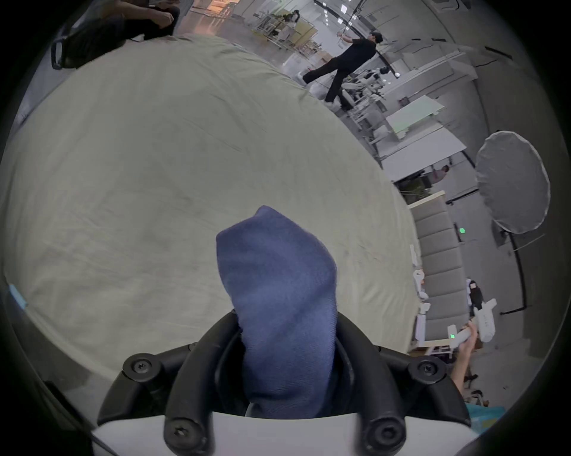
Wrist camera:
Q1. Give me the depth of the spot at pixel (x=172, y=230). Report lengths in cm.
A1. 17.1 cm

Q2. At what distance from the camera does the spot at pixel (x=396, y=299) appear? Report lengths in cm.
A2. 52.3 cm

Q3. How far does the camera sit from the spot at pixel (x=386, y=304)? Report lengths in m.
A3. 0.457 m

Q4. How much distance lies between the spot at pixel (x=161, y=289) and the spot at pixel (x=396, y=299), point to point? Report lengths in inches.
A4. 27.7 in

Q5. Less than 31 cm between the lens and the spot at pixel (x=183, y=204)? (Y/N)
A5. Y

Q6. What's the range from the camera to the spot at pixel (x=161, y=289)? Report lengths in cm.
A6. 14.4 cm

